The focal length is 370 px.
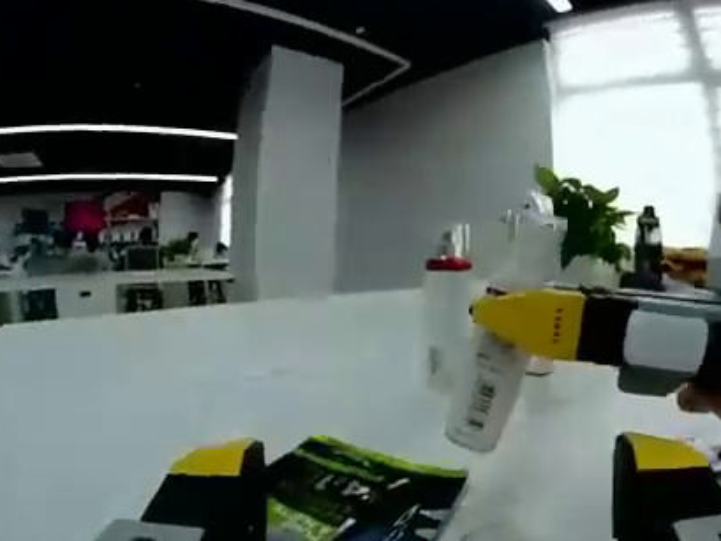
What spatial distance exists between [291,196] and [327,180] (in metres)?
0.340

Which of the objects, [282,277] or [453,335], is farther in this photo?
[282,277]

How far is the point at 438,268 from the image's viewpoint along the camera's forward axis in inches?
13.85

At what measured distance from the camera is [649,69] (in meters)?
1.564

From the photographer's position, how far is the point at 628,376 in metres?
0.117

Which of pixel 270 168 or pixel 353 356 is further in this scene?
pixel 270 168

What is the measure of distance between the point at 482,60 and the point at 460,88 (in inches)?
12.37

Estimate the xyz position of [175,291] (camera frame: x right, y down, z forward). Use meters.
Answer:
(-2.445, 0.264, 4.458)

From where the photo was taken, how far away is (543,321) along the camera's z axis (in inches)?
5.11

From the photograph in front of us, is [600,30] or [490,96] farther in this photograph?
[490,96]

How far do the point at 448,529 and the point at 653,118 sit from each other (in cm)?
247.8

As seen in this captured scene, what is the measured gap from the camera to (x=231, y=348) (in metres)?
0.520

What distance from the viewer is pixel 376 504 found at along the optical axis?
0.173 m

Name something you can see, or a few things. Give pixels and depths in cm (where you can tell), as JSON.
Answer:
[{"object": "red-collared bottle", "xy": [445, 323], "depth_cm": 35.2}, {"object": "dark green sachet", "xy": [342, 508], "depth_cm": 17.1}, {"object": "worktop", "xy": [115, 411]}, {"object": "potted plant", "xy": [584, 207], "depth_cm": 84.2}]

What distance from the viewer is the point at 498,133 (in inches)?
100.41

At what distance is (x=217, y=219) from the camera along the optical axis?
5.291m

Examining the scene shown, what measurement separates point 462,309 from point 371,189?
3564 millimetres

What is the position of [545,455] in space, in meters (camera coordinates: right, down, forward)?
(0.120, 0.128, 0.208)
